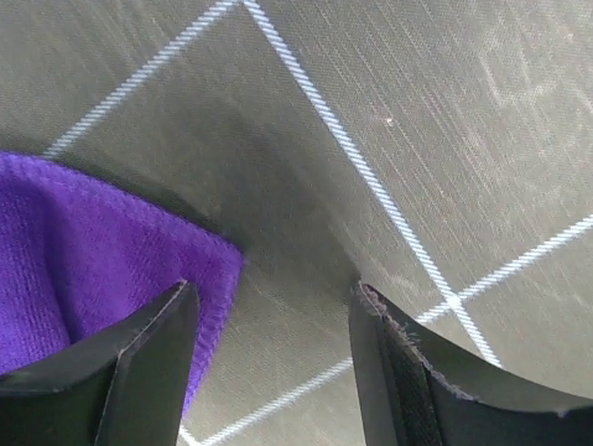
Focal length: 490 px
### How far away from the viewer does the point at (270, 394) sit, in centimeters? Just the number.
16.3

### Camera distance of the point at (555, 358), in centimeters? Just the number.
15.4

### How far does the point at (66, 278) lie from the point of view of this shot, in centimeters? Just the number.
15.0

